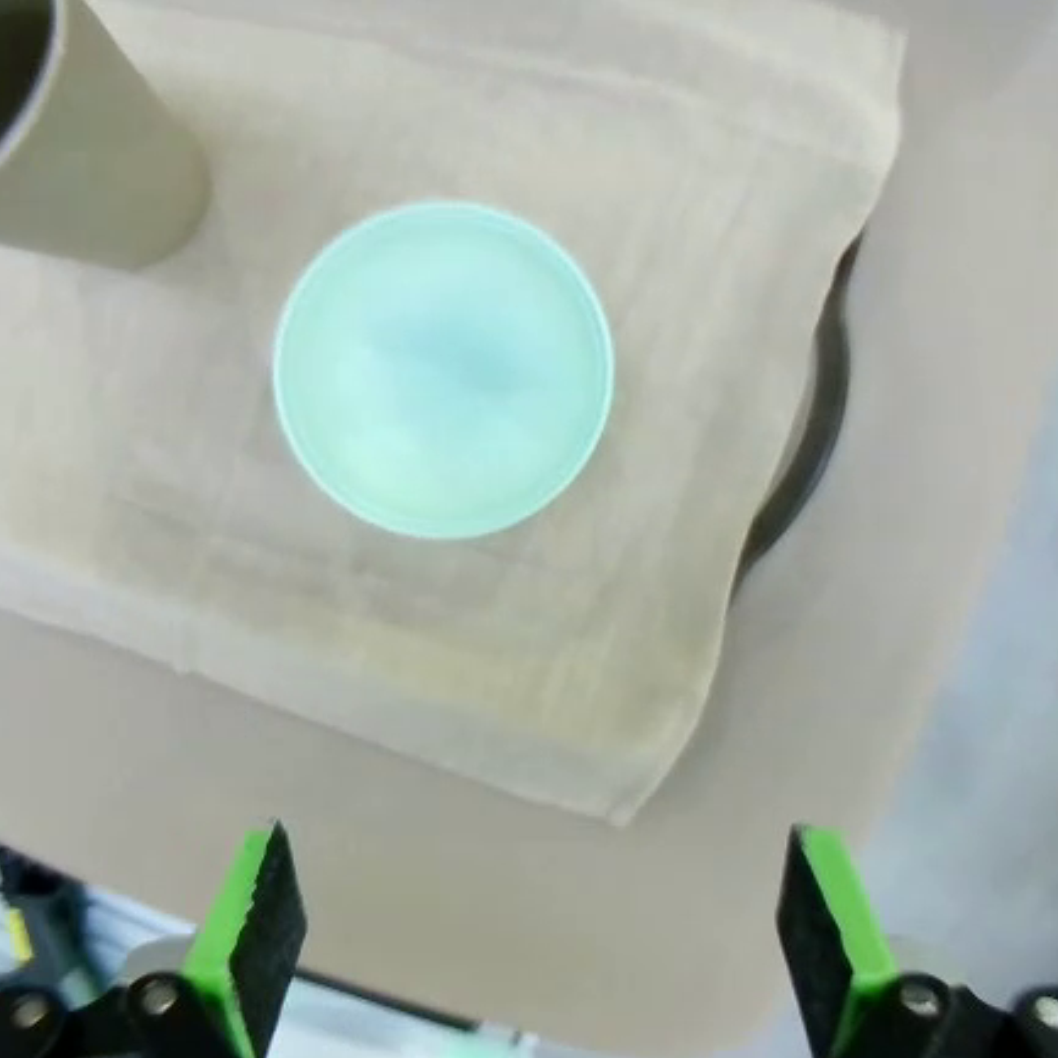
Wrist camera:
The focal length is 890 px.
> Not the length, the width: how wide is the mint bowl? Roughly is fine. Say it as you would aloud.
eleven centimetres
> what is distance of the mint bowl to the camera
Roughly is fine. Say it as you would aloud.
thirty centimetres
